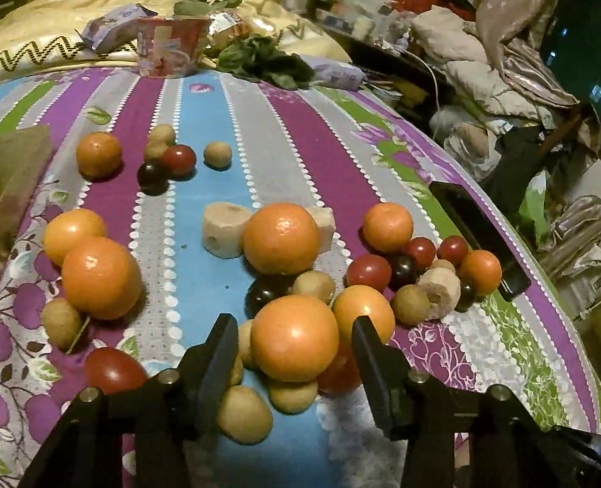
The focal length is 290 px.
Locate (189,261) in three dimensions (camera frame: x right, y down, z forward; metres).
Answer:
(-0.067, 0.010, 0.163)

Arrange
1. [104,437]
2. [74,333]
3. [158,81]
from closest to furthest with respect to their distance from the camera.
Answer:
1. [104,437]
2. [74,333]
3. [158,81]

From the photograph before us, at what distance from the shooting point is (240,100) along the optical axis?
34.7cm

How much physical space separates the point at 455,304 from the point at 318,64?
20.22 inches

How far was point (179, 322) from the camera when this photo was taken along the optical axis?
13.6cm

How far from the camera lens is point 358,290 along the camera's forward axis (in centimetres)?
15.5

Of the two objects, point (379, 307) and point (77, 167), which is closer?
point (379, 307)

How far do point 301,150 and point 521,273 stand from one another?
0.940 ft

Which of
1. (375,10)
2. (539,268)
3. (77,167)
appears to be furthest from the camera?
(375,10)

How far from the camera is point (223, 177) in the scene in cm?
23.0

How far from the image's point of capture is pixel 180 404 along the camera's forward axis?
6.4 centimetres

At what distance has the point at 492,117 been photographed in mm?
938

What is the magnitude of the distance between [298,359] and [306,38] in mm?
683

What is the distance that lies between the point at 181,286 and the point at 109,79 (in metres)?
0.401

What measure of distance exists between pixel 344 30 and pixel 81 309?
1.267 m

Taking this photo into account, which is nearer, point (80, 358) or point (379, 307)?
point (80, 358)

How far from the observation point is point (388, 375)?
7.7cm

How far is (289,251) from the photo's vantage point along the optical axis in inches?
5.83

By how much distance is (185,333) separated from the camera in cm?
13.2

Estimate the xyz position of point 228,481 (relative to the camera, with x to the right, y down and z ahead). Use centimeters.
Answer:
(-3.1, 10.4, 9.1)

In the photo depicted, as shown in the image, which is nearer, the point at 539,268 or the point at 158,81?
the point at 539,268

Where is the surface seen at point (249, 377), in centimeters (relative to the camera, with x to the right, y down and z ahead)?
(-2.5, 6.5, 12.9)

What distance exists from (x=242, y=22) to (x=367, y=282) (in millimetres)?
572
